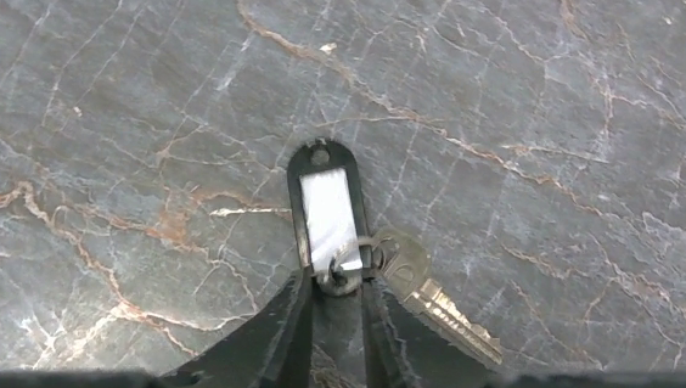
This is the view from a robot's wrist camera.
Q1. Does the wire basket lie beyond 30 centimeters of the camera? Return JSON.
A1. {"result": null}

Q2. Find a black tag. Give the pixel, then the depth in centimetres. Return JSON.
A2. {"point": [329, 213], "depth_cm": 15.7}

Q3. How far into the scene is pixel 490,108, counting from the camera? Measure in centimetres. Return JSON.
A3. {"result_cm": 17.6}

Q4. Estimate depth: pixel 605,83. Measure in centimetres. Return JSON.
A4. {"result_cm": 18.2}

